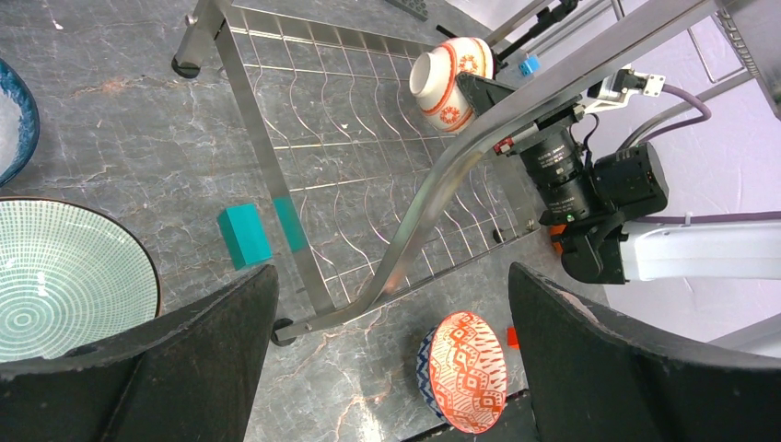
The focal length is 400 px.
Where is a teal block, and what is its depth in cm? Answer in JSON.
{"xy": [242, 232], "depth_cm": 32.8}
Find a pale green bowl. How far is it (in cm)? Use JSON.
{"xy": [79, 283], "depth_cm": 23.9}
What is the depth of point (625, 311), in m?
0.811
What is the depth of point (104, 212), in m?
0.289
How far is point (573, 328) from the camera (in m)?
0.094
